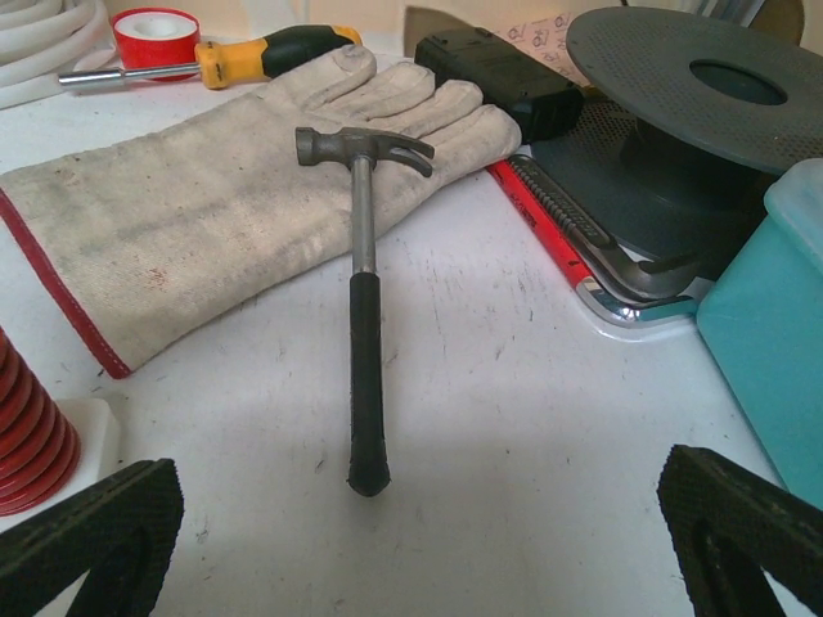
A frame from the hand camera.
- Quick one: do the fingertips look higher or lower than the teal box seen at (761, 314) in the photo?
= lower
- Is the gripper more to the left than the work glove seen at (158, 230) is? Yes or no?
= no
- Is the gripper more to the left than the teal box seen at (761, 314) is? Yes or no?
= yes
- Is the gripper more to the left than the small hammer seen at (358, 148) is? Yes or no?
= no
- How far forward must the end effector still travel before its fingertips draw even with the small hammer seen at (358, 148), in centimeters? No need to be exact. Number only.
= 17
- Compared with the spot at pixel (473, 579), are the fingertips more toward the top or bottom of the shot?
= top
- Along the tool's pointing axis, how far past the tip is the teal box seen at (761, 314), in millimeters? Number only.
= 103
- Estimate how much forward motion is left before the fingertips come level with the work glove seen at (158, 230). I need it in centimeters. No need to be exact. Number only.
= 12
